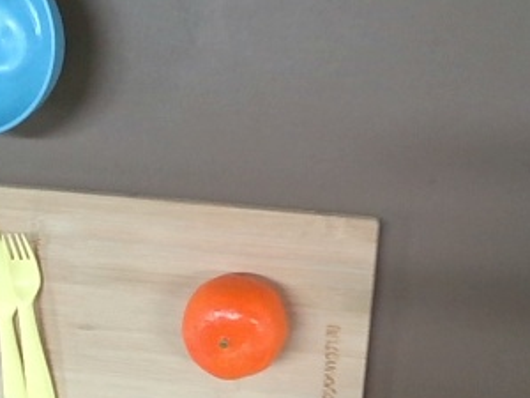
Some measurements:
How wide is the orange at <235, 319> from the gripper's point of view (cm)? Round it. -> Approx. 7 cm.
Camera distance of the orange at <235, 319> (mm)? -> Approx. 475 mm.
